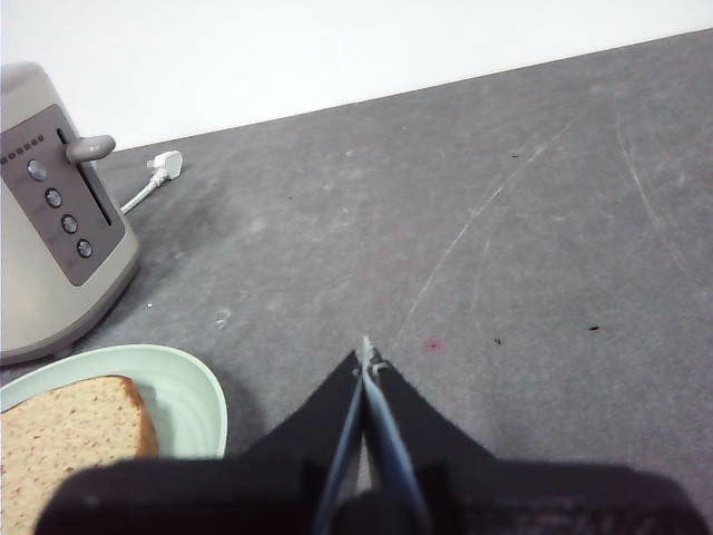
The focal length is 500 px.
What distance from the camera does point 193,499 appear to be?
0.052 m

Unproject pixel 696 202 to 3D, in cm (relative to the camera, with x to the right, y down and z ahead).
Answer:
(23.5, -4.5, 35.8)

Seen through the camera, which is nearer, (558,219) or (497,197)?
(558,219)

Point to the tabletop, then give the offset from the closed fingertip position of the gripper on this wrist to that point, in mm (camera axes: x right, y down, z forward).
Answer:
(468, 200), offset (89, -83, 299)

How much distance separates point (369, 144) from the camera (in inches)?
23.50

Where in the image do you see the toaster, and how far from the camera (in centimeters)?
[49,258], 34.3 centimeters

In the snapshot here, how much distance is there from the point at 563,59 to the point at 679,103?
24.0cm

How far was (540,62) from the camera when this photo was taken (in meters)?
0.713

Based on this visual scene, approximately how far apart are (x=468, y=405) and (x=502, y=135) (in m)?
0.356

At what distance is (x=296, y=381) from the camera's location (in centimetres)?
30.0

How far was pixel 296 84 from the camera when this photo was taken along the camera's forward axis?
0.751 m

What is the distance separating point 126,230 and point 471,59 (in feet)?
1.727

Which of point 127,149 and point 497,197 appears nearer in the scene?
point 497,197

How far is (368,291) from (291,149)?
1.126 ft

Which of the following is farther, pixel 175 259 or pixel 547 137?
pixel 547 137

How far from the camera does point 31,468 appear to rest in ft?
0.838

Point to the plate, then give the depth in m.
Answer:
(183,385), 0.301 m

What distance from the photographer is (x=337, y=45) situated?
2.354ft

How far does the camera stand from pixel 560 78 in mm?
637

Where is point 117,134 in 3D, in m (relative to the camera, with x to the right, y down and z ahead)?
(-0.398, -0.211, 0.811)
